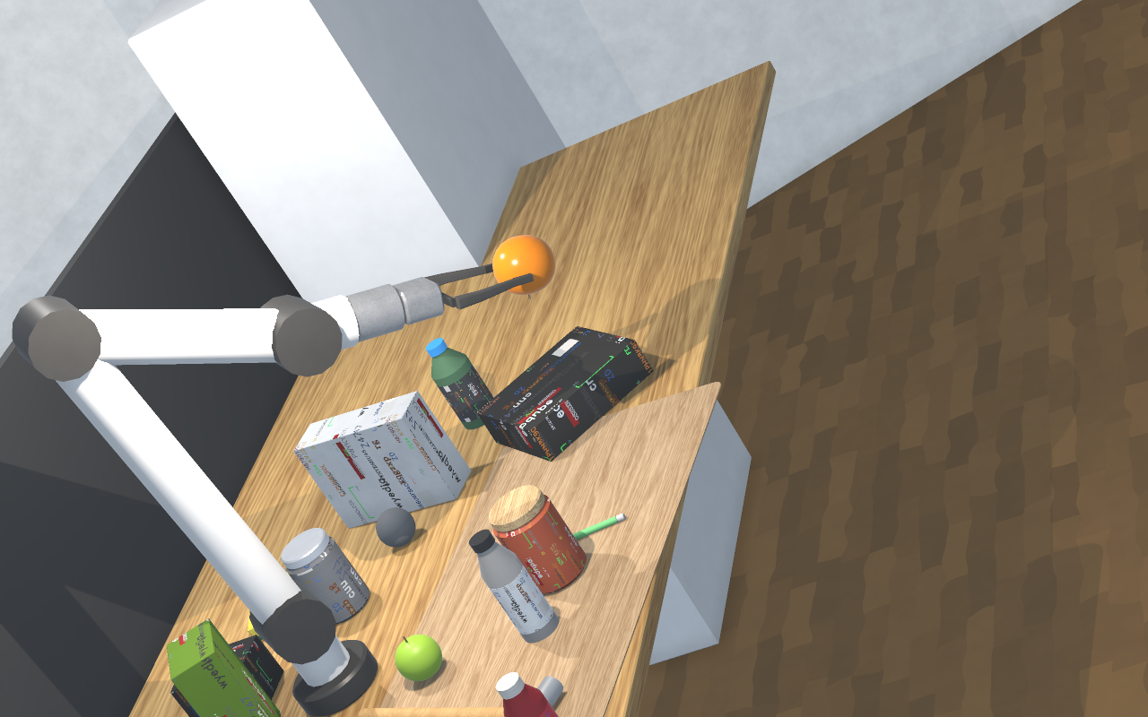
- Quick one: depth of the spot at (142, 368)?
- 3.45 m
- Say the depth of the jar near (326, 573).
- 2.99 m
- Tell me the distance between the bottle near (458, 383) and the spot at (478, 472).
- 0.16 m
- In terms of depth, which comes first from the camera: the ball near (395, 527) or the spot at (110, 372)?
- the spot at (110, 372)
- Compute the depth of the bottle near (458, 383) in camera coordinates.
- 3.28 m
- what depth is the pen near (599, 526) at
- 2.87 m
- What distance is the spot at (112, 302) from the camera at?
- 3.44 m
